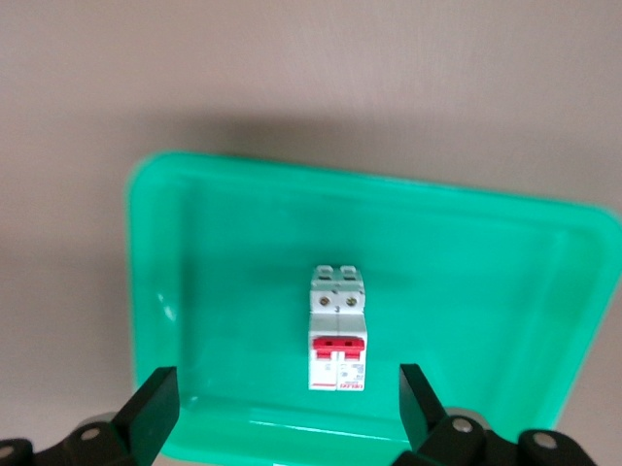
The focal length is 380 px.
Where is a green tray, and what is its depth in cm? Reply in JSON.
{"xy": [489, 285], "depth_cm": 28.1}
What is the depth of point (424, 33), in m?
0.23
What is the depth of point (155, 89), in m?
0.24
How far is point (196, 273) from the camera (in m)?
0.29
